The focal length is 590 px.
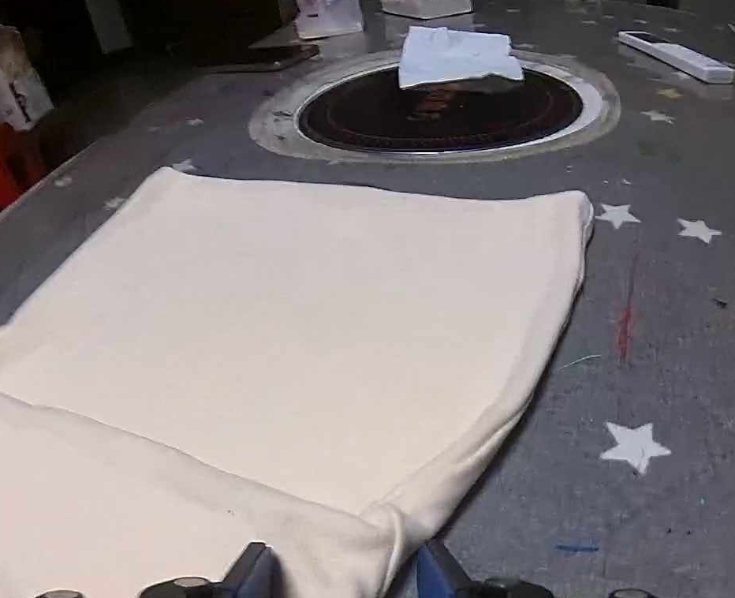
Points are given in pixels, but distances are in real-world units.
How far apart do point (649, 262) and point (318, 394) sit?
6.79 inches

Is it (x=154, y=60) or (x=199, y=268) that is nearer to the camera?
(x=199, y=268)

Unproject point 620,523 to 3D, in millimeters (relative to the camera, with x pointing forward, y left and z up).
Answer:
(161, -80, -67)

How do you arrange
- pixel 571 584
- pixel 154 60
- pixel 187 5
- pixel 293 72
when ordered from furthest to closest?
pixel 154 60 > pixel 187 5 > pixel 293 72 > pixel 571 584

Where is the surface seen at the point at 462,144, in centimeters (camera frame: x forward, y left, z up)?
(39.7, -6.6, 10.9)

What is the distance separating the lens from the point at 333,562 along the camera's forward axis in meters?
0.145

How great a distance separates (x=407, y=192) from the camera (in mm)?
344

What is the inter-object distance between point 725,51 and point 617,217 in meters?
0.523

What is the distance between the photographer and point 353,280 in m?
0.268

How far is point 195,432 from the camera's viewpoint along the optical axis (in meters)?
0.208

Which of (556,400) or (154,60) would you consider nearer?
(556,400)

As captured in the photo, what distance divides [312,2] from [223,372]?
0.653 metres

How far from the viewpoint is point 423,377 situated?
8.43 inches

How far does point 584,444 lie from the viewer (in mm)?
187

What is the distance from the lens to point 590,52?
570 millimetres

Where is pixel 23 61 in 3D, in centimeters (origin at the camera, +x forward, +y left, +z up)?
(184.9, 128.2, 98.5)

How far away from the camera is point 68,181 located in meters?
0.485

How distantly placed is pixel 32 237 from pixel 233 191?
17.7 cm

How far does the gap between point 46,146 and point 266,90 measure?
191.8 cm

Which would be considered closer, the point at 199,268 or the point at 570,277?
the point at 570,277

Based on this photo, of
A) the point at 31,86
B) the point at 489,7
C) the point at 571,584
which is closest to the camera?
the point at 571,584

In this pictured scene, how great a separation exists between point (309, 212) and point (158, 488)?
0.602ft

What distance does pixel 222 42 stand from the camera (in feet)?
12.067
